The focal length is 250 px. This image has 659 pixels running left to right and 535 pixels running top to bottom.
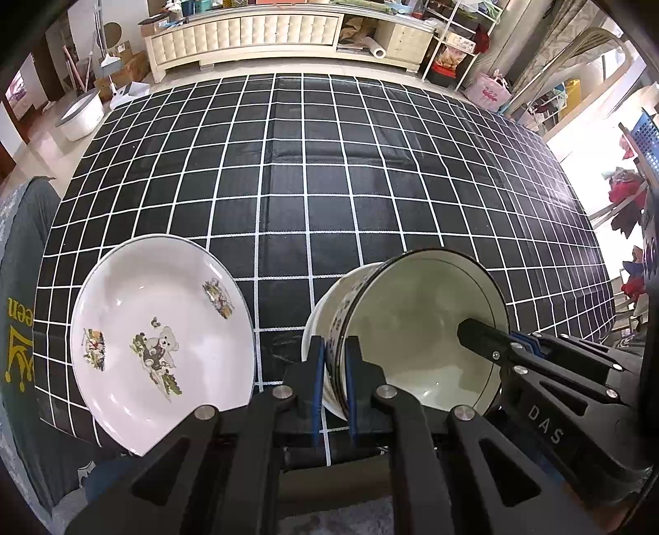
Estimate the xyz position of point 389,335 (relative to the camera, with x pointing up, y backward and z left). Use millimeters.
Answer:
(-36, -148, -34)

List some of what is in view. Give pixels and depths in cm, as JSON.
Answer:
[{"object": "white plate", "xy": [161, 337], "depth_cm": 17.6}, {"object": "checked bench", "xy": [329, 185], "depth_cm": 27.5}, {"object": "white bowl", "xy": [420, 329], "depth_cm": 14.8}]

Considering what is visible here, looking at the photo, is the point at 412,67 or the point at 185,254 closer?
the point at 185,254

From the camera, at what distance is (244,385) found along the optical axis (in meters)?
0.17

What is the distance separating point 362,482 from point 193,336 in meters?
0.20

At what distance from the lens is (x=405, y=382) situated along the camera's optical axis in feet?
0.48

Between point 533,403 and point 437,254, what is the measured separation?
8.8 cm

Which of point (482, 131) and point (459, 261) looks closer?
point (459, 261)

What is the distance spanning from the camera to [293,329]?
0.22 m

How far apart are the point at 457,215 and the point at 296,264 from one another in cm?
21.6

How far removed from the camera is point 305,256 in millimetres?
241

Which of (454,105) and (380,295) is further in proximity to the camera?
(454,105)

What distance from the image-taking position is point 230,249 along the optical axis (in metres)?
0.23

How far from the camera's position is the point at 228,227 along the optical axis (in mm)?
238

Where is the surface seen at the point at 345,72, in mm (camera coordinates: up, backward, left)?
(1194, -1119, -69)

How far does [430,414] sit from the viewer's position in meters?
0.07

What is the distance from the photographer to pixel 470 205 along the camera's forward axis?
1.009ft

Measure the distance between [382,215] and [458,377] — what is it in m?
0.19
